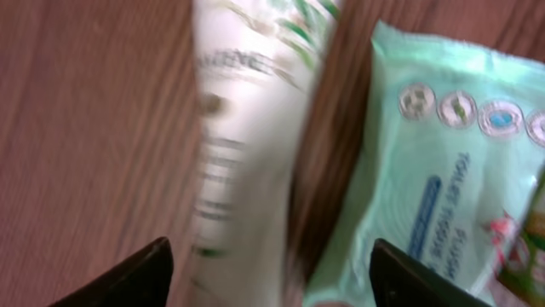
please estimate depth for the point at column 389, row 234
11.3 centimeters.

In terms of distance from the camera, does the point at column 421, row 290 exceed the point at column 456, row 38? True or false?
False.

Which of these two is further from the camera: the point at column 421, row 283, the point at column 419, row 232?
The point at column 419, row 232.

What is the depth value of the point at column 428, row 234?
10.8 centimeters.

Work out how far the point at column 324, row 239 is from the camera's viewpoint.
13.9 centimeters.

Distance from the point at column 324, row 239 to the point at column 419, row 232?
4.6 centimeters.

